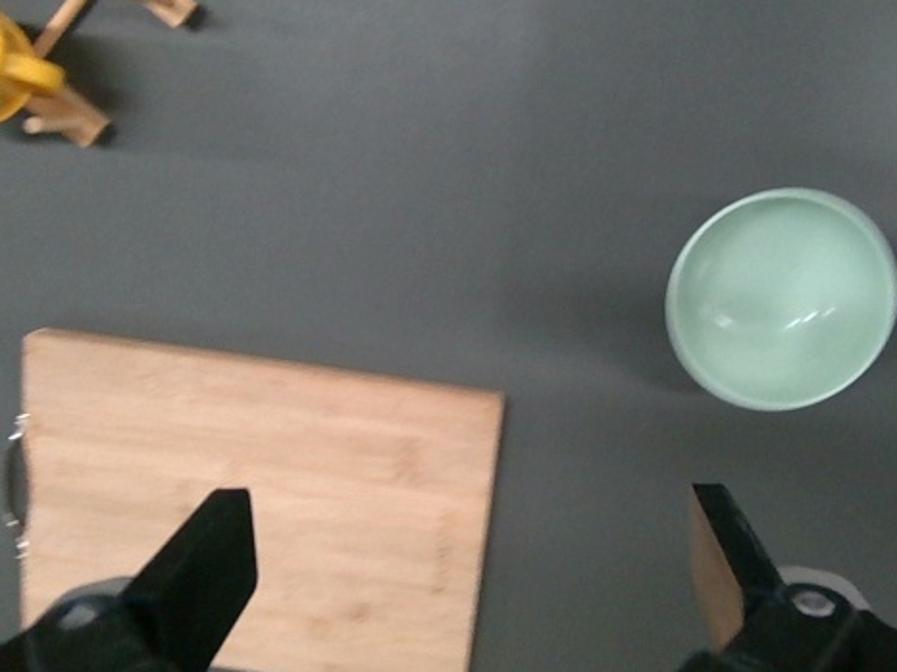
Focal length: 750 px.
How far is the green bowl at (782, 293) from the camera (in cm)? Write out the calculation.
Actual span ≈ 13.5 cm
Edges: (782, 189), (782, 409)
Apparent span = 409 - 189 = 220 px
Depth = focal length × actual span / apparent span = 750 × 13.5 / 220 = 46.0 cm
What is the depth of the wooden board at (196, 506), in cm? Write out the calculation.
Actual span ≈ 32.9 cm
Edges: (29, 483), (484, 547)
Apparent span = √((484 - 29)² + (547 - 483)²) = 459 px
Depth = focal length × actual span / apparent span = 750 × 32.9 / 459 = 53.8 cm
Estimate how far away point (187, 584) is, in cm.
12.1
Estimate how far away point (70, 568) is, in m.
0.540
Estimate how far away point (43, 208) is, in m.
0.502
